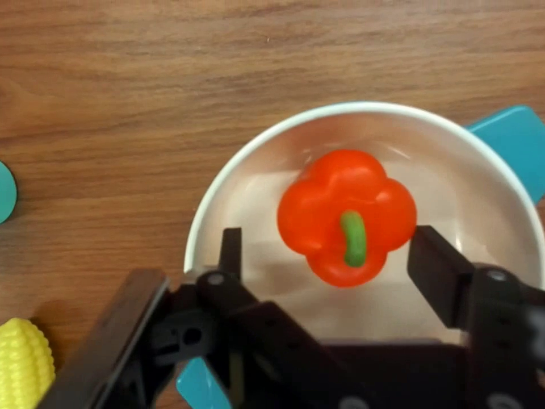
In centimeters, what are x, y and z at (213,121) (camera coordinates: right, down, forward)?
(-3.1, -4.3, 21.5)

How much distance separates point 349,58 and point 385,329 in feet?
0.455

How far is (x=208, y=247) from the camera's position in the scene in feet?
0.583

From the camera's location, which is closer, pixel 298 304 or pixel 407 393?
pixel 407 393

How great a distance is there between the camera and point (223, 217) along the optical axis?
0.656 feet

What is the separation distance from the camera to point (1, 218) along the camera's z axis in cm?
21.7

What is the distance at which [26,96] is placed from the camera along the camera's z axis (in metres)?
0.218

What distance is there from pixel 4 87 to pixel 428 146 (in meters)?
0.215

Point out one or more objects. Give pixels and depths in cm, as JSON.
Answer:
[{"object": "round cream-white pot", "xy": [440, 175], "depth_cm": 18.1}, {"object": "glossy red-orange pepper", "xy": [319, 212], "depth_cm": 16.5}, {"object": "green stem", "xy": [355, 238], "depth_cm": 15.4}, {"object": "brown wood-grain table", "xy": [91, 74], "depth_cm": 21.5}, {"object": "bumpy yellow corn cob", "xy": [17, 364], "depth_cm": 20.3}]

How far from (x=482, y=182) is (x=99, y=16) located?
0.195m

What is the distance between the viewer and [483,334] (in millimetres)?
92

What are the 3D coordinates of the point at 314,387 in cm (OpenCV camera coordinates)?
(0.7, 3.2, 7.3)

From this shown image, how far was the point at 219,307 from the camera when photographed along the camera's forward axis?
10.7 centimetres

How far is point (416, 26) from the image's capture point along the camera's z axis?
205mm

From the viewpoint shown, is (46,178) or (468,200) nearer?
(468,200)

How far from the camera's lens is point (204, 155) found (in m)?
0.218

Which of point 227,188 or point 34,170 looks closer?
point 227,188

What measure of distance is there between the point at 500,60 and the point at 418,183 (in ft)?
0.252
